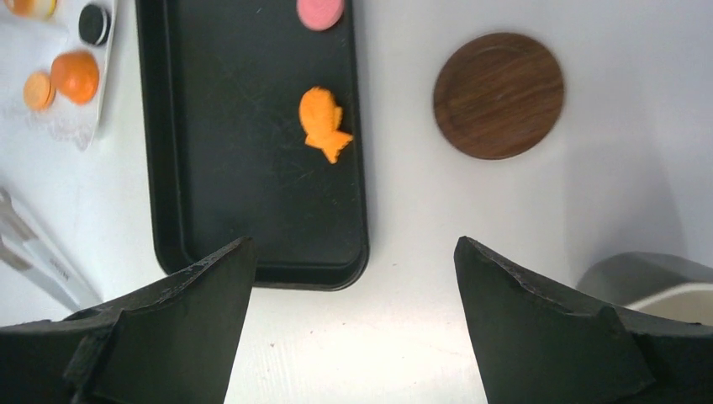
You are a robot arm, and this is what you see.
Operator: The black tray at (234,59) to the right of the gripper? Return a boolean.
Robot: False
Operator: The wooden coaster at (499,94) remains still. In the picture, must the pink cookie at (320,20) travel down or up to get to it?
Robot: down
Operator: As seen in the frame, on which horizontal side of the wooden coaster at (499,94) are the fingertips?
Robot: left
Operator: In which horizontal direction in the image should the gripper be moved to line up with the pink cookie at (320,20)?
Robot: left
